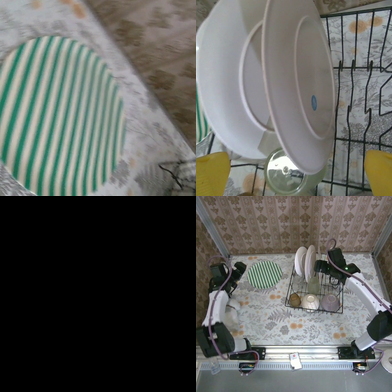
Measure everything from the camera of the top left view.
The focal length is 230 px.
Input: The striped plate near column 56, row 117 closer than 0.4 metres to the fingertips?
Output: Yes.
